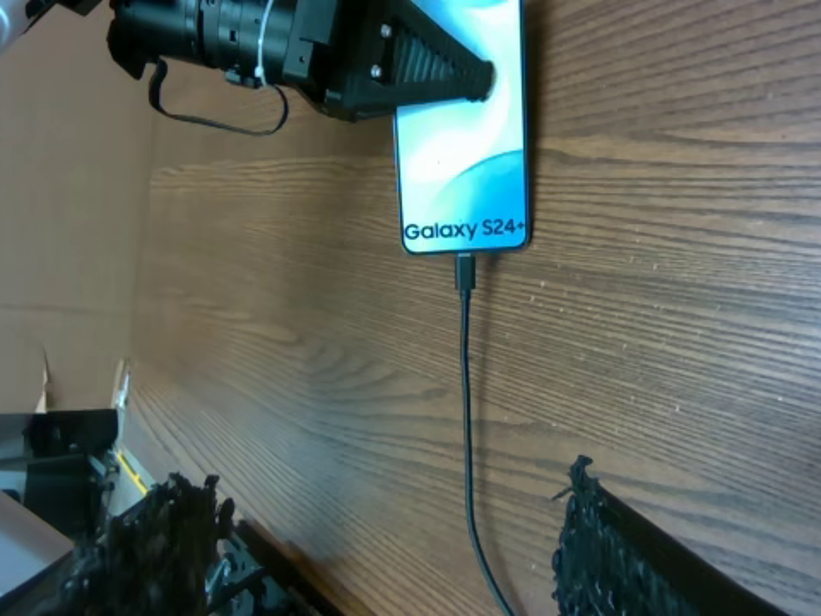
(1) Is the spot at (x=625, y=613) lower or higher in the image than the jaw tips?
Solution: lower
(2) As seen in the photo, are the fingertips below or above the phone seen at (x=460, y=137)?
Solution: below
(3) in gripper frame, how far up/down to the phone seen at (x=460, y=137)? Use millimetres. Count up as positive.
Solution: 26
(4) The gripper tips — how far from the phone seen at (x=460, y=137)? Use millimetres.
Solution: 263
